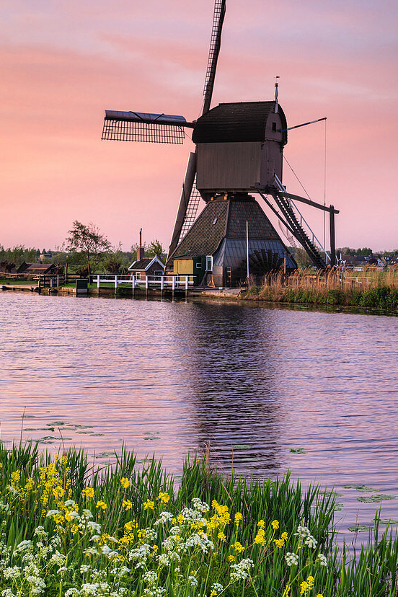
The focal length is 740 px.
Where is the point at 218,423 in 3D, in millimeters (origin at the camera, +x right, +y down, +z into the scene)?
(260, 1704, 10047)

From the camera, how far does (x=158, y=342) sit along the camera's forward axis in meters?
20.9

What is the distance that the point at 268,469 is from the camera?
746cm

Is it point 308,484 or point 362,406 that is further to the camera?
point 362,406

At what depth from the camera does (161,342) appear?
20641 millimetres

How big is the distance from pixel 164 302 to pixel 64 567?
38731 millimetres

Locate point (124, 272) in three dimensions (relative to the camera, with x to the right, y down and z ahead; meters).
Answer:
(-6.76, -2.31, 67.01)

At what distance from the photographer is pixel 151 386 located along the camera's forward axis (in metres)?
13.2

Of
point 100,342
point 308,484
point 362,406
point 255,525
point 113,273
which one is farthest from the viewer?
point 113,273

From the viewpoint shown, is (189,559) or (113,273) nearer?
(189,559)

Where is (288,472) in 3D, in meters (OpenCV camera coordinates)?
(0.64, 1.25, 5.28)

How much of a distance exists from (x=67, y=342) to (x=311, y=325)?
9.44m

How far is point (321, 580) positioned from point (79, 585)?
4.08 ft

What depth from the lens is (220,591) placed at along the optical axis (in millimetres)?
3305

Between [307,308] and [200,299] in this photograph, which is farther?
[200,299]

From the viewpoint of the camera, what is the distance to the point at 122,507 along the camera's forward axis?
4.67 metres

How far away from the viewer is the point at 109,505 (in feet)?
16.4

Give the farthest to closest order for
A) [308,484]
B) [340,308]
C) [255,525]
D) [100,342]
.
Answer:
[340,308]
[100,342]
[308,484]
[255,525]

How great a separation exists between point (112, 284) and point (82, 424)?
50.8 metres

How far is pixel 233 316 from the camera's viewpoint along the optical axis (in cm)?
2951

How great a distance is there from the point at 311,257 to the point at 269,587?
129ft

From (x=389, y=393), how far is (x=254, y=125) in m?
32.4

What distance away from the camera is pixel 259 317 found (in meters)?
29.3
